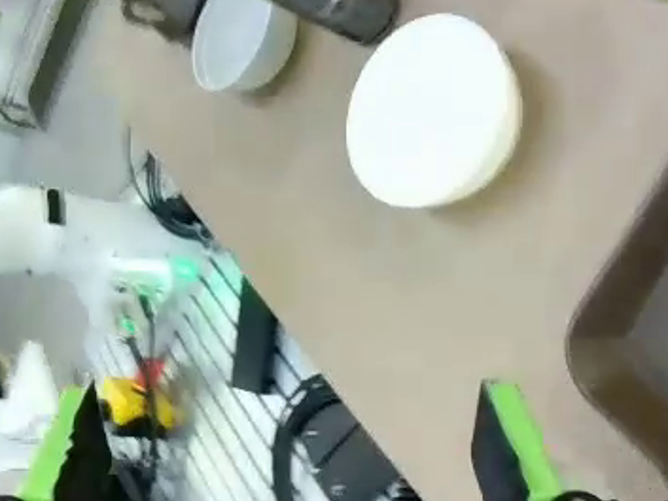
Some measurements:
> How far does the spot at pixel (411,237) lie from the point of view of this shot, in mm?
437
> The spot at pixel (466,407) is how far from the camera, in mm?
385
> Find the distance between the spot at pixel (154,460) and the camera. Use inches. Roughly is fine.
34
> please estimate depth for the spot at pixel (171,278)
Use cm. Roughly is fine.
89
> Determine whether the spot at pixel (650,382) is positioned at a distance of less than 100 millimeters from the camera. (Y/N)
N
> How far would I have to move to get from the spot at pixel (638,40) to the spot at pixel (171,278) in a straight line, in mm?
694
